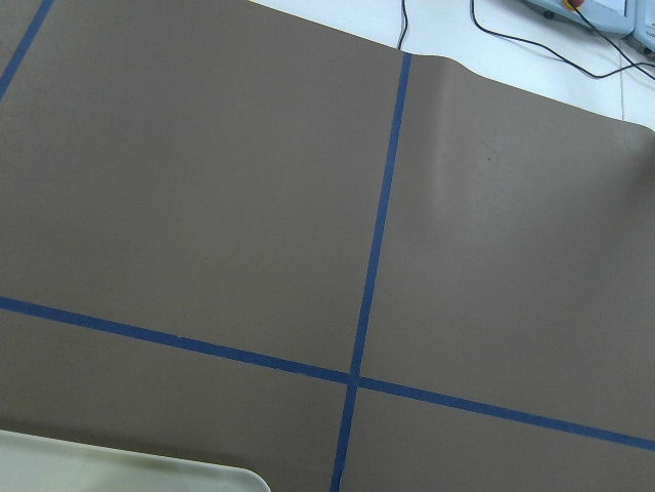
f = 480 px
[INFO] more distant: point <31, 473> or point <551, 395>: point <551, 395>
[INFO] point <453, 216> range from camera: 53 cm
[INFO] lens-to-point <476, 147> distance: 56 cm
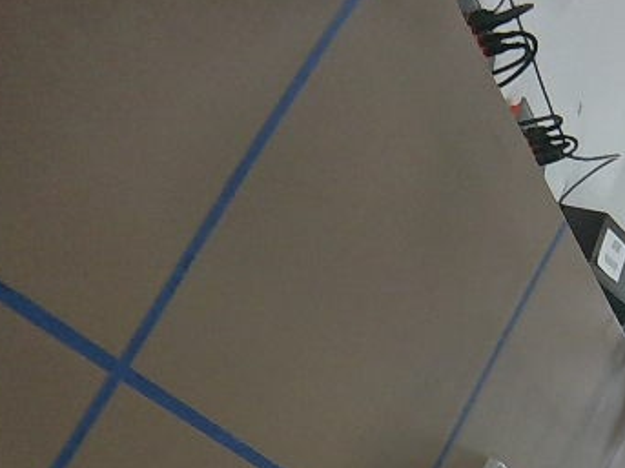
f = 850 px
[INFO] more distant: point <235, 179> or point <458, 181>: point <458, 181>
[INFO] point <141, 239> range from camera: 54 cm
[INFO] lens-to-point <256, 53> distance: 58 cm
